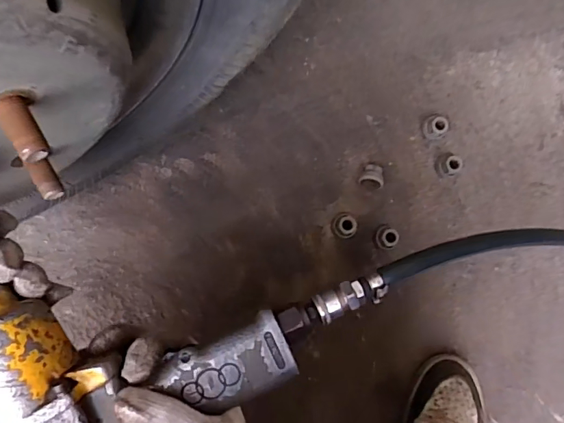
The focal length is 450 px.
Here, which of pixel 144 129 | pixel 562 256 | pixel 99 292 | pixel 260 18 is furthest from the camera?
pixel 562 256

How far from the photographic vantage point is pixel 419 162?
24.01 inches

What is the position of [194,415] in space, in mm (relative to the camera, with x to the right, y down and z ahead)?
(-54, 125, 280)

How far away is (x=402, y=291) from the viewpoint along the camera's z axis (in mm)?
596

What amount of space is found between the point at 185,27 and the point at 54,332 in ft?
0.71

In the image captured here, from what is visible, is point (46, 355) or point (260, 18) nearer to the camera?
point (46, 355)

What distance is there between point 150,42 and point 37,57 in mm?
143

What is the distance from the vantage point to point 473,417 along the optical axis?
54.3 cm

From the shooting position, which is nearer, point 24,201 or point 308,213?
point 24,201

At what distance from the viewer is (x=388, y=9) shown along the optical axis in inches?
24.05

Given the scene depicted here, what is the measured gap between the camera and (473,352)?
595 mm

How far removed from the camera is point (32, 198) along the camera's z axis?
1.454 ft

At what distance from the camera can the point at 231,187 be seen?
574 mm

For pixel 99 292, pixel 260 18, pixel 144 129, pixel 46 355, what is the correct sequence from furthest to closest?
pixel 99 292 > pixel 144 129 > pixel 260 18 > pixel 46 355

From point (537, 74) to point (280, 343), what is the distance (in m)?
0.55

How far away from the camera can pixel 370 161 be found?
60.1 centimetres

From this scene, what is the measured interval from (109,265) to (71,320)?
79mm

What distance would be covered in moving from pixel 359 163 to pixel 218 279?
0.779 feet

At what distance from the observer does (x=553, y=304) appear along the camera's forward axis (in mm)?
613

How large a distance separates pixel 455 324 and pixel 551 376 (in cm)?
14.4

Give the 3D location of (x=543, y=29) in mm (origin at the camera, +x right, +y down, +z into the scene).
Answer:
(357, -248, 619)

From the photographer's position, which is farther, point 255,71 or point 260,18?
point 255,71

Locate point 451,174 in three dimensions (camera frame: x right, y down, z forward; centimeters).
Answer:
(22.2, -4.9, 59.6)
